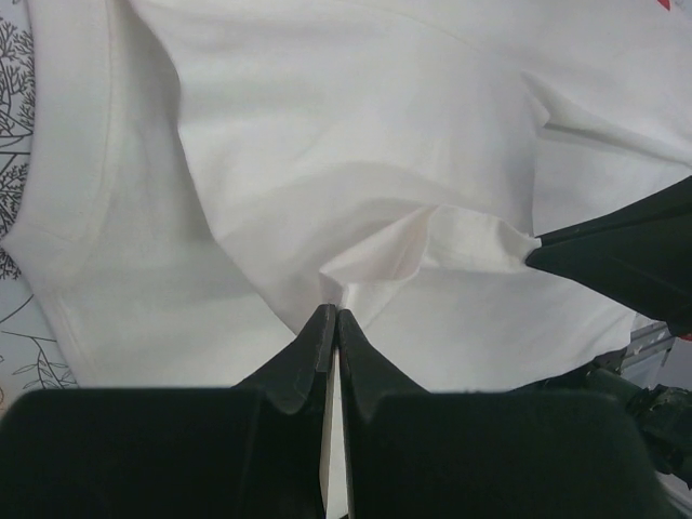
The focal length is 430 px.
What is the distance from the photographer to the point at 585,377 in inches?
20.35

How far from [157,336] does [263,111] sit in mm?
120

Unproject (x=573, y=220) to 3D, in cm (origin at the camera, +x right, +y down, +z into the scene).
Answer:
(21.9, -4.0, 39.0)

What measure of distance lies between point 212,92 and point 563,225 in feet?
1.10

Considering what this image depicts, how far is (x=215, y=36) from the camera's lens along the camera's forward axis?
0.17 metres

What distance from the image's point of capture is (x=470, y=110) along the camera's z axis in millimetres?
266

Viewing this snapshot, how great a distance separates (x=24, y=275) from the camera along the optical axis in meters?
0.17

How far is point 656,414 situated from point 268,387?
523 millimetres

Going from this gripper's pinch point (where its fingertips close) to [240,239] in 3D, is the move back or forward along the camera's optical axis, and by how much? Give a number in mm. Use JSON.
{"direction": "forward", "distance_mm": 48}

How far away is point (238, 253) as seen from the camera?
0.20 meters

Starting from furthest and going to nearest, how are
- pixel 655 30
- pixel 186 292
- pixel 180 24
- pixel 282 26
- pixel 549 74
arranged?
pixel 655 30 > pixel 549 74 > pixel 186 292 > pixel 282 26 > pixel 180 24

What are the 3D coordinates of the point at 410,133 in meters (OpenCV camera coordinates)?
(0.042, -0.076, 0.247)

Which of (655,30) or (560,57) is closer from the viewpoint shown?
(560,57)

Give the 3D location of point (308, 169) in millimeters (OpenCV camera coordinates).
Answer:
(-15, -48, 218)

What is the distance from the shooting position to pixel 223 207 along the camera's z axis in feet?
0.63

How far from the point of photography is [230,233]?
19.4 cm

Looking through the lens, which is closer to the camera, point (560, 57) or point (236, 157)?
point (236, 157)

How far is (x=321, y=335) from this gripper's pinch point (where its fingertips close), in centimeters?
3.9

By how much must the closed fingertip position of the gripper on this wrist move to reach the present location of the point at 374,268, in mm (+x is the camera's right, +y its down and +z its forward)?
(17, -16, 32)

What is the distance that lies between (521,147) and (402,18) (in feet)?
0.44

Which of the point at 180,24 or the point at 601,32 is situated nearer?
the point at 180,24

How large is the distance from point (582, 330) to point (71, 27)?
0.53m

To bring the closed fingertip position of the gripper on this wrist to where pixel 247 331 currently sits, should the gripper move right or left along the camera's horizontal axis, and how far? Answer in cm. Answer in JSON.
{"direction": "left", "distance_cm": 4.9}

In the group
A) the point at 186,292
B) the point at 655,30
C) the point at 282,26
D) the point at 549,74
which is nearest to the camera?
the point at 282,26

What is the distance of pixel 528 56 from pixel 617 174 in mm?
201

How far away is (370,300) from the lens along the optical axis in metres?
0.17

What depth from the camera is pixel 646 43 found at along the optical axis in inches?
13.82
